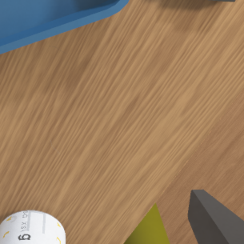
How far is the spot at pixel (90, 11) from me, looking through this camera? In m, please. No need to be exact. approx. 0.20 m
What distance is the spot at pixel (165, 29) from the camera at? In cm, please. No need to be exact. approx. 23 cm
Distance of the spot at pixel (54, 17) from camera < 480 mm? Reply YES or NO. YES
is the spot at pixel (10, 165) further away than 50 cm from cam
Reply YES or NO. NO
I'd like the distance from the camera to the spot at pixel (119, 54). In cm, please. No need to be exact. approx. 23 cm
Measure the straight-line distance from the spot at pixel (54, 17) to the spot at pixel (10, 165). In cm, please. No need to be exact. approx. 11 cm
